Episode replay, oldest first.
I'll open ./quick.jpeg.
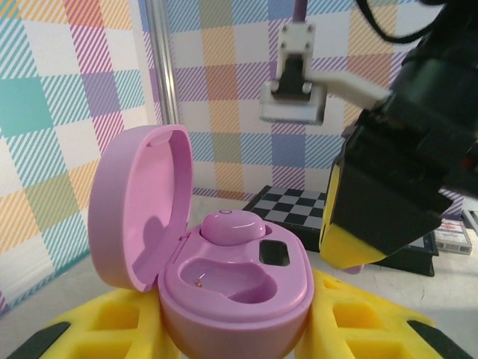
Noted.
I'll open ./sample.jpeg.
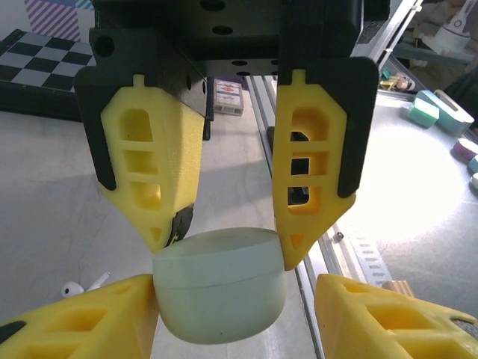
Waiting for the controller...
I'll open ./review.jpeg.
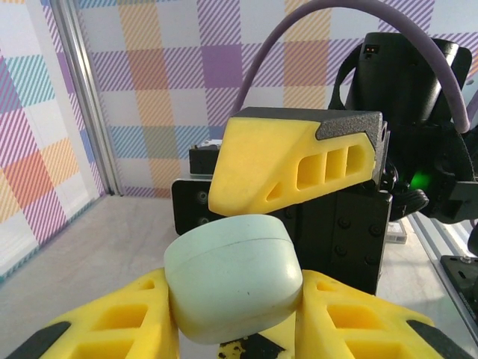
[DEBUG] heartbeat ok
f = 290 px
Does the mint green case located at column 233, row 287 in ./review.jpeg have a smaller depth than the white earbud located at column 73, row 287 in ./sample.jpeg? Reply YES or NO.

YES.

